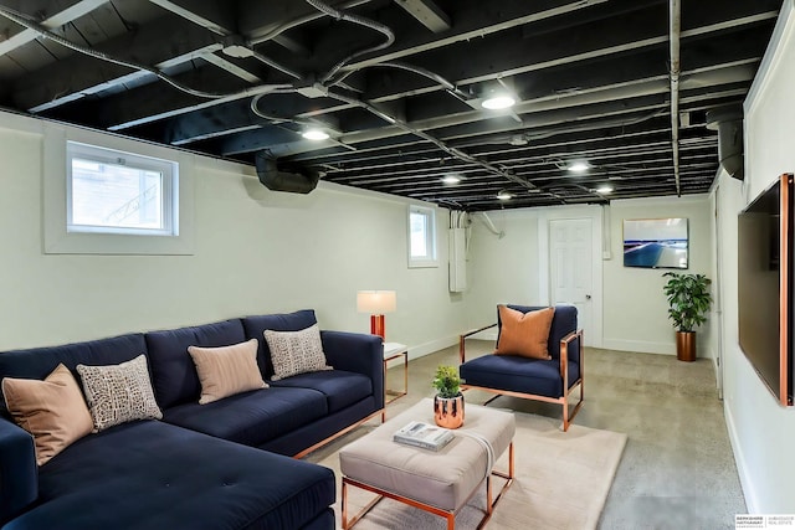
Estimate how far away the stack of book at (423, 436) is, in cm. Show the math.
Endpoints: (396, 430), (449, 442)
True size ≈ 28.6 cm
Size in pixels = √((449 − 396)² + (442 − 430)²) = 54 px
Focal length ≈ 470 px
Distance = focal length × true size / size in pixels = 470 × 28.6 / 54 = 248.9 cm
